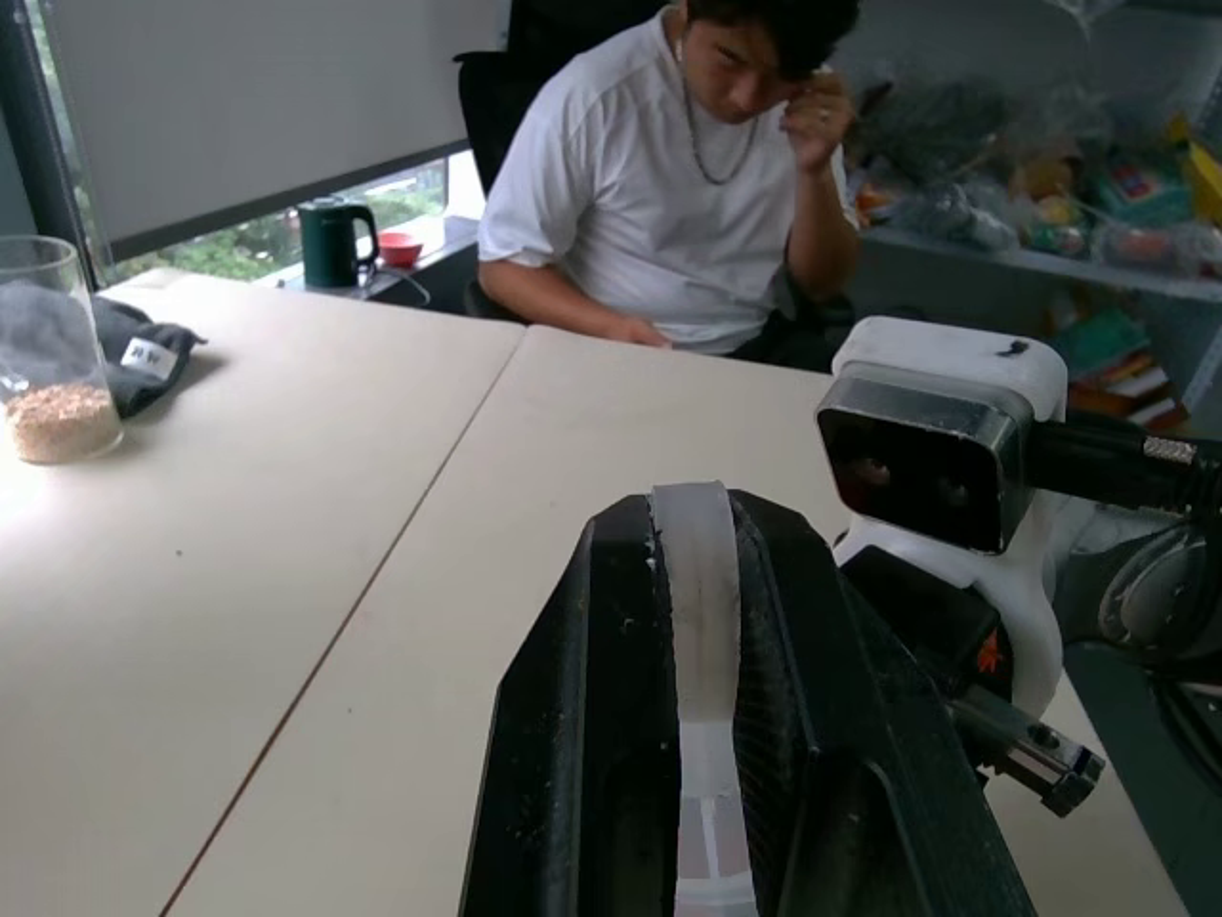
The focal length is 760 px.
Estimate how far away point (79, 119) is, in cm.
83.4
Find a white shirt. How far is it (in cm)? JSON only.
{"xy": [669, 191], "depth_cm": 96.7}
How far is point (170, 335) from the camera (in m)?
0.547
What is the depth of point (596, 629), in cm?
6.9
